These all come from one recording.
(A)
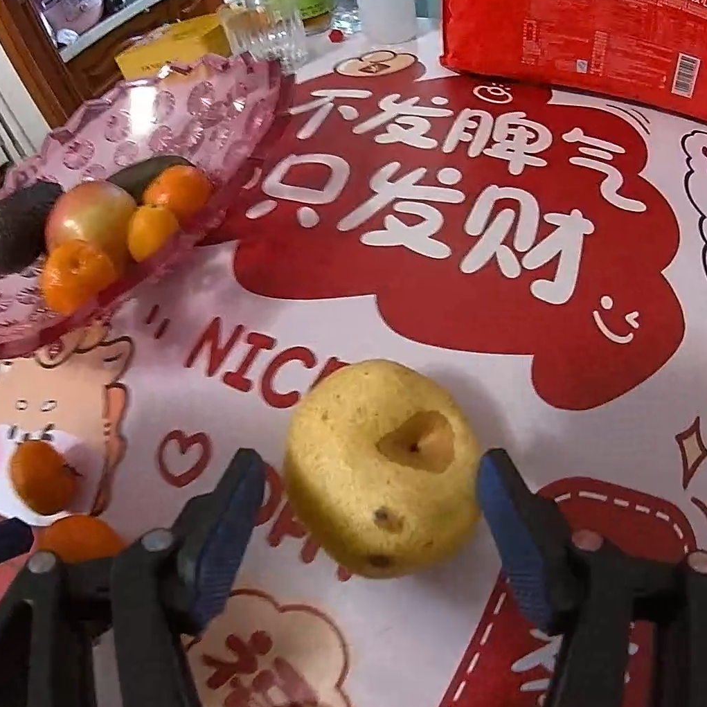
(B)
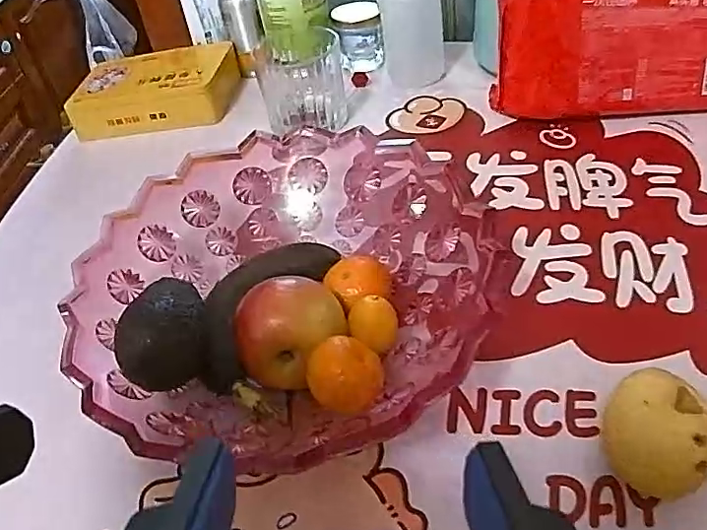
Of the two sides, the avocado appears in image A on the left.
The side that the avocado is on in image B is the left.
